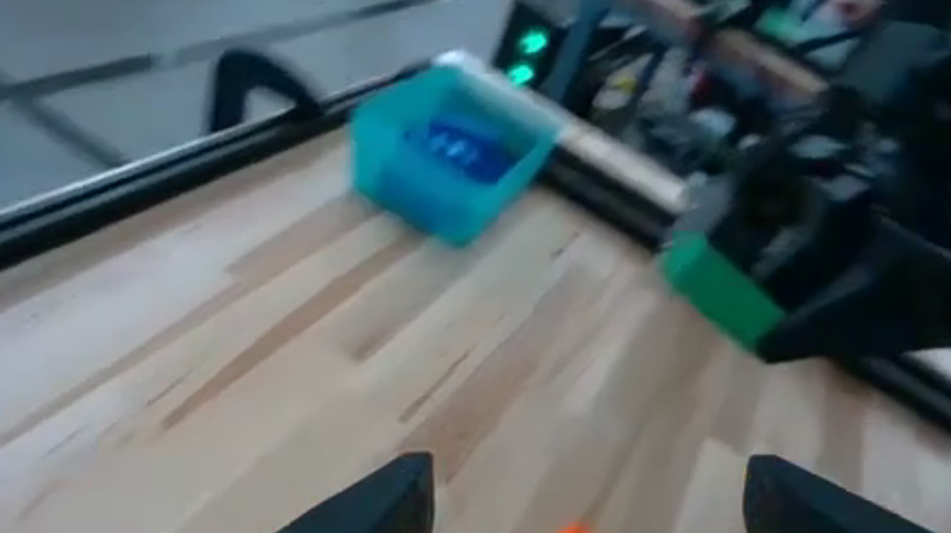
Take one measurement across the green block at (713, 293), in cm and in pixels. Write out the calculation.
True size ≈ 2.5 cm
Endpoints: (698, 310), (737, 269)
Size in pixels = sqrt((737 - 698)^2 + (310 - 269)^2) = 57 px
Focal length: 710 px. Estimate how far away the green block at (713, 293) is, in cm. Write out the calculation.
Depth = focal length * true size / size in pixels = 710 * 2.5 / 57 = 31.1 cm
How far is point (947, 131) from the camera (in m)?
0.276
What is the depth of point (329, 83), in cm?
250.5
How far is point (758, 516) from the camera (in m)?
0.101
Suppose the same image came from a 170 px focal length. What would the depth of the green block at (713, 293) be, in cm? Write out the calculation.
Depth = focal length * true size / size in pixels = 170 * 2.5 / 57 = 7.5 cm
